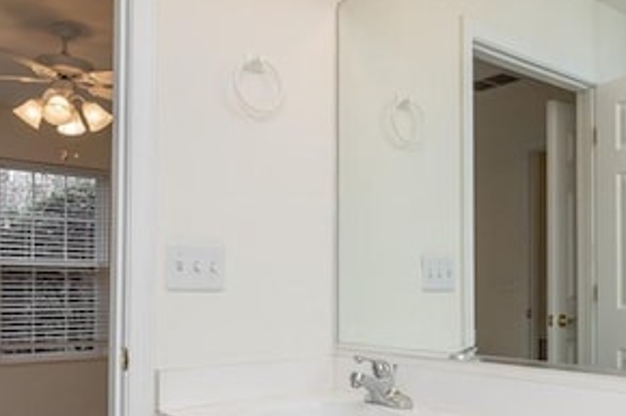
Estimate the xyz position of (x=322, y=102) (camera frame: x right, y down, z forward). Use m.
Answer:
(0.04, -0.33, 2.16)

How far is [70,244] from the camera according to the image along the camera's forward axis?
5.70 meters

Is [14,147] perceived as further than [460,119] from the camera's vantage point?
Yes

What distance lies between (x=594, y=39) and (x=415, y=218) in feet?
2.43

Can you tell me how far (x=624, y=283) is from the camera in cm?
138

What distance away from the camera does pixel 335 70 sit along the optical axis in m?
2.20

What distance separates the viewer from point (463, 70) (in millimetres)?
1901

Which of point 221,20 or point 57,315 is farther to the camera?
point 57,315

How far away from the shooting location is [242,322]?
1.91m

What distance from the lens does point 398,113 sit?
2096mm

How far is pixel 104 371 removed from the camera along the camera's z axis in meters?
5.70

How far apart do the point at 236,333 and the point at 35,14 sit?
98.0 inches

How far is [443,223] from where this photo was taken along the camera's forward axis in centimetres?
194

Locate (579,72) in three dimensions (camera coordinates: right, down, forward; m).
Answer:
(0.62, -0.31, 1.52)

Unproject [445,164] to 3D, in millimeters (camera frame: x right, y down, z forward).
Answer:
(396, -125, 1955)

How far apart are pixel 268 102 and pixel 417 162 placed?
476mm

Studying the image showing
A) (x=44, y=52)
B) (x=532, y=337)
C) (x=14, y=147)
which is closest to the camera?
(x=532, y=337)

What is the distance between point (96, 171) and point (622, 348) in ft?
17.0

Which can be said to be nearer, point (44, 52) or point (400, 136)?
point (400, 136)

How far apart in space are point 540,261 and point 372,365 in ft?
1.79

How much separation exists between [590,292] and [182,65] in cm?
120

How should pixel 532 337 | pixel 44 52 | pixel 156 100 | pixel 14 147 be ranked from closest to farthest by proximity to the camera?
pixel 532 337 < pixel 156 100 < pixel 44 52 < pixel 14 147

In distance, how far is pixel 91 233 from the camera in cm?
579
